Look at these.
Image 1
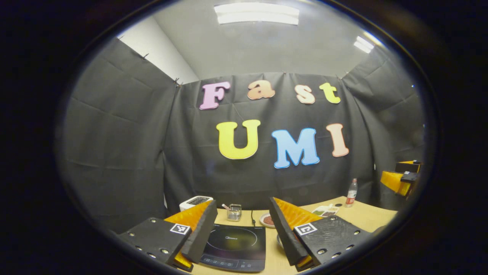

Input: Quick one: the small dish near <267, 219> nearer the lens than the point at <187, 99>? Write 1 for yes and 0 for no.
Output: 1
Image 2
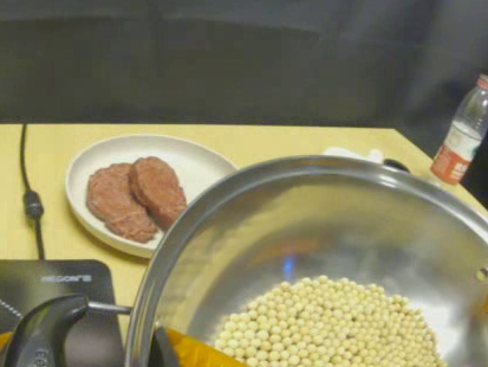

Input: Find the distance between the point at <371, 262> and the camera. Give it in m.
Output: 0.276
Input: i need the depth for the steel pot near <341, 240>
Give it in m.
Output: 0.270
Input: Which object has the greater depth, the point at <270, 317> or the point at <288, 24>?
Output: point at <288, 24>
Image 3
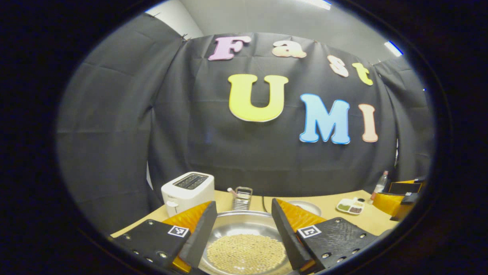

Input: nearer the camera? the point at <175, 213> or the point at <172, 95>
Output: point at <175, 213>
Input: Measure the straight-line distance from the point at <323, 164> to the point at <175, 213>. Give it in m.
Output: 0.786
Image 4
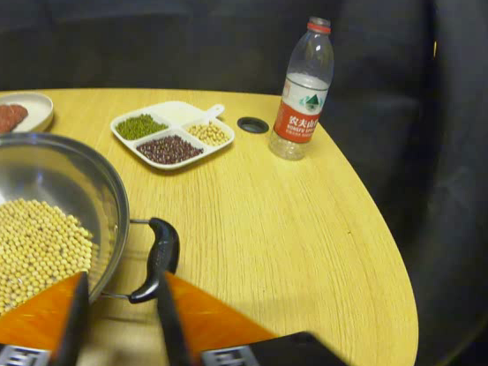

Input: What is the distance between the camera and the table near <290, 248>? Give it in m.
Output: 0.303
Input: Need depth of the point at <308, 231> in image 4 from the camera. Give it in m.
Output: 0.328
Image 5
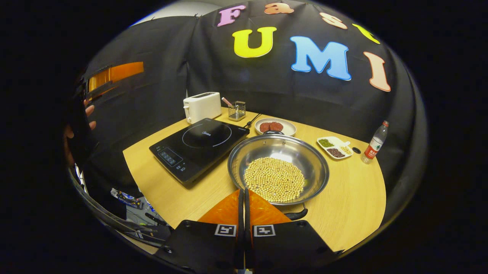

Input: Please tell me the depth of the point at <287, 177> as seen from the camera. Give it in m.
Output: 0.328
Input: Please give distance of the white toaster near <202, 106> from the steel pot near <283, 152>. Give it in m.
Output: 0.471
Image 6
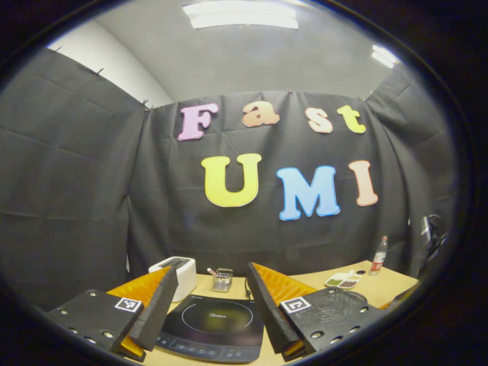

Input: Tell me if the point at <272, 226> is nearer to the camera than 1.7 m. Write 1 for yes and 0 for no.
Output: 1
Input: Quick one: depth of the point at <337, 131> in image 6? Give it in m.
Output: 1.012
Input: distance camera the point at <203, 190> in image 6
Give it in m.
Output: 0.925
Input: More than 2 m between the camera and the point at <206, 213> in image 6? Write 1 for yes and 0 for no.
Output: 0
